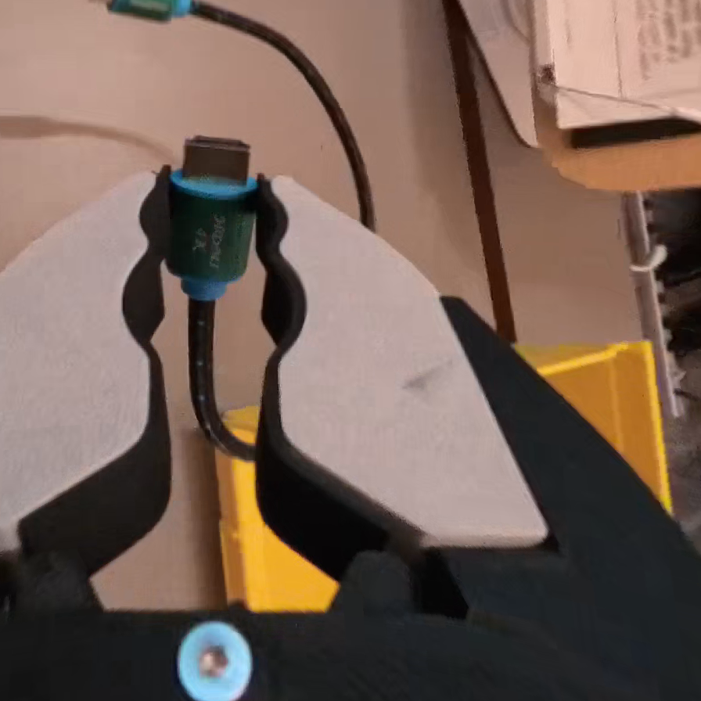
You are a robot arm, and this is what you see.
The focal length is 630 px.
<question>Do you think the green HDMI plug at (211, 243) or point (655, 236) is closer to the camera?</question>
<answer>Looks like the green HDMI plug at (211, 243).</answer>
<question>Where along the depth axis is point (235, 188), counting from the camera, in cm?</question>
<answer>12.8 cm or so.</answer>
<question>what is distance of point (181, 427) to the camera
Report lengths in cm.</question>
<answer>Maybe 39.7 cm.</answer>
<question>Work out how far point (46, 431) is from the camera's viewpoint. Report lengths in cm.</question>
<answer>It's about 7.0 cm away.</answer>
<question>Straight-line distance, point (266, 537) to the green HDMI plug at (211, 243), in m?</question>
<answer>Somewhere around 0.341 m.</answer>
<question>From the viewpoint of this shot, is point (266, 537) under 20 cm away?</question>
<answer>nope</answer>
